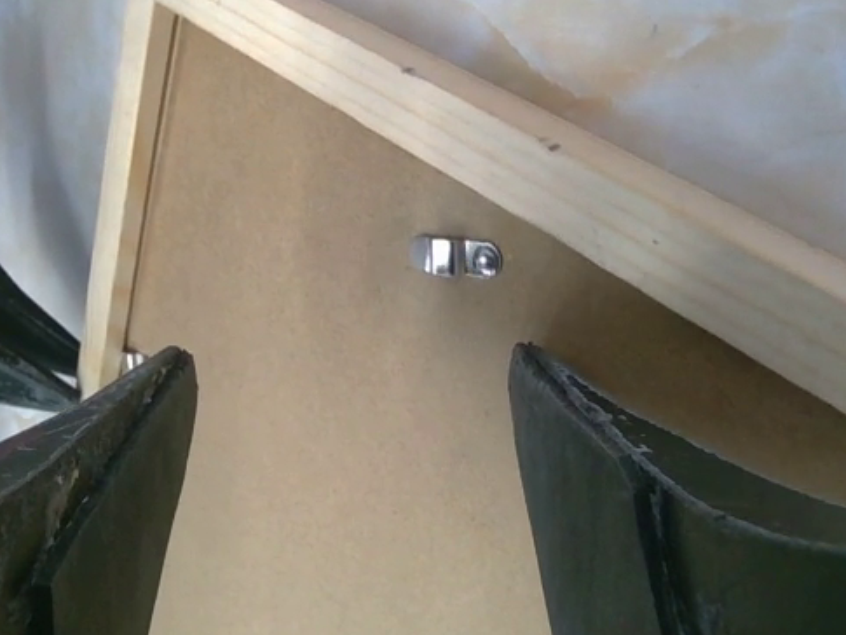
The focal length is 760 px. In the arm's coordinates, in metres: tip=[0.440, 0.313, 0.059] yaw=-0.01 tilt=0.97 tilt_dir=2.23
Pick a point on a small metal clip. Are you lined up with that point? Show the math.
Small metal clip: at (445, 255)
Where the gripper would land if it went straight down: (449, 329)
Gap right in the picture ≈ 0.003 m
Gap up in the picture ≈ 0.018 m
Picture right, in the arm's axes = (cos(yaw), sin(yaw)) = (cos(-0.01), sin(-0.01)) = (1.000, -0.010)
Picture up, in the arm's axes = (-sin(yaw), cos(yaw)) = (0.010, 1.000)
Move = gap right · picture right + gap up · picture up = 0.003 · (1.000, -0.010) + 0.018 · (0.010, 1.000) = (0.003, 0.018) m
Target = tip + move = (0.440, 0.313) + (0.003, 0.018) = (0.443, 0.331) m
Length of the move = √(0.003² + 0.018²) = 0.018 m
Lined up (within 0.02 m)? 0.018 < 0.02, so yes
